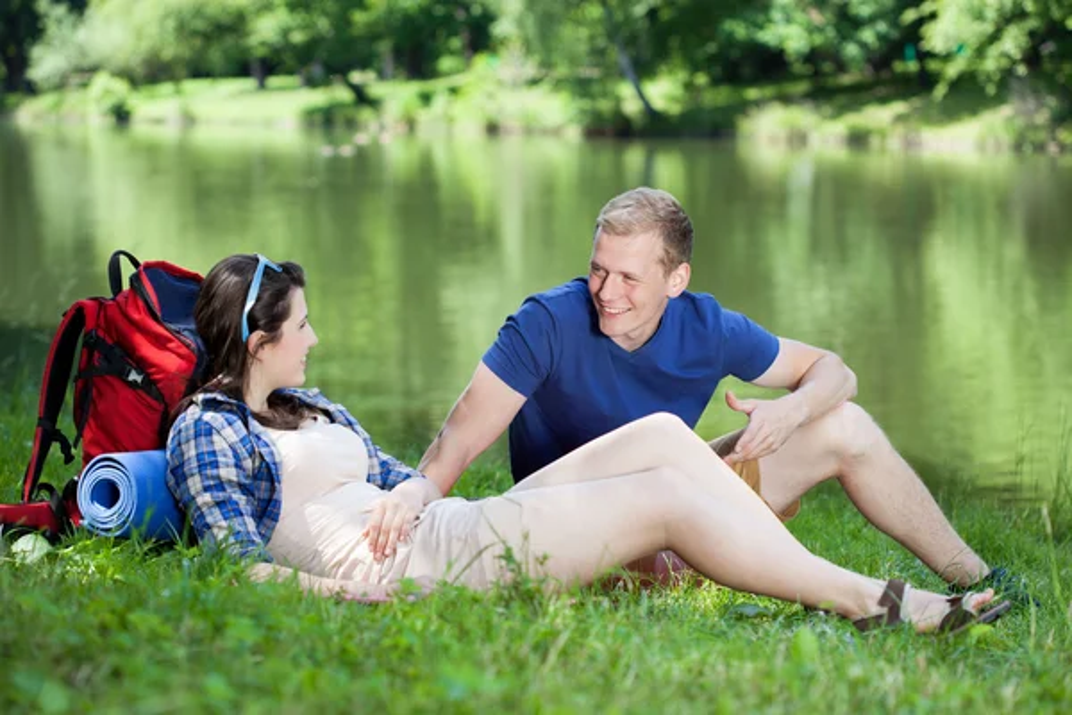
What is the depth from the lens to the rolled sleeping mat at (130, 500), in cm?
363.3
